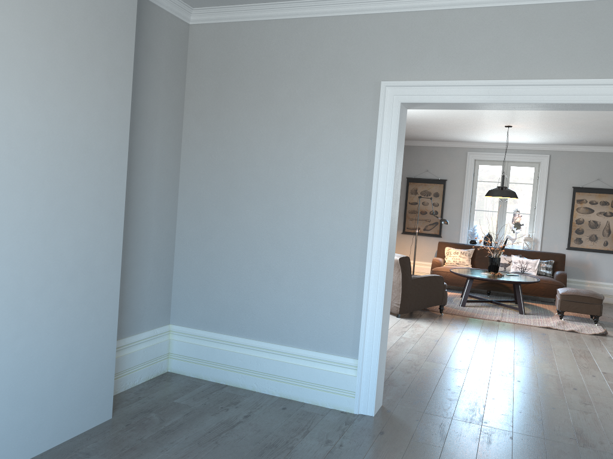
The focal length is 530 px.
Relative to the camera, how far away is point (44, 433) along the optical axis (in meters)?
2.72

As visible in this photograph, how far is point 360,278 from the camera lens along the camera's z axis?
3.55 meters

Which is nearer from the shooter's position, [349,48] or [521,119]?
[349,48]

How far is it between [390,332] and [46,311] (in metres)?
4.01

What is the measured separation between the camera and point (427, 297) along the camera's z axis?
6.86m

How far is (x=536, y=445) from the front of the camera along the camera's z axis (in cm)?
326

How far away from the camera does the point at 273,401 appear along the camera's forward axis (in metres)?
3.63

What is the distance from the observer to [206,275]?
3988 mm

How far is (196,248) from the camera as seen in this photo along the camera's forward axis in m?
4.02

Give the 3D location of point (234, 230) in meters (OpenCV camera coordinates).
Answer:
(-0.53, 0.03, 3.90)

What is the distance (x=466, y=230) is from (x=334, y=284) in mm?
7210

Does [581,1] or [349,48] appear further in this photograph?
[349,48]

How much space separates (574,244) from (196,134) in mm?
7953

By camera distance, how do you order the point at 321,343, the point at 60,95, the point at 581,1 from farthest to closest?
1. the point at 321,343
2. the point at 581,1
3. the point at 60,95

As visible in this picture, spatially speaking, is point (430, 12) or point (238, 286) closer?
point (430, 12)

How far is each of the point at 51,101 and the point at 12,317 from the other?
1.05 m

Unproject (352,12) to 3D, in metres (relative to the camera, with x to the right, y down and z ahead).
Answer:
(0.31, -1.42, 3.52)

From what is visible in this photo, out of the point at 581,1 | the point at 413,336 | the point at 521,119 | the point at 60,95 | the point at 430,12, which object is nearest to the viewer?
the point at 60,95

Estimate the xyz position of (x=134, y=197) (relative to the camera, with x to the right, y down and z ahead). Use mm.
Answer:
(-1168, -195, 3614)

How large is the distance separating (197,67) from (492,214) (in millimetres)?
7560

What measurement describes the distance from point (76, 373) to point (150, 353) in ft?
3.24

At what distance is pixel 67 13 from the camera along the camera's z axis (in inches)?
103

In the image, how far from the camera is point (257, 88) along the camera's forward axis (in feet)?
12.5
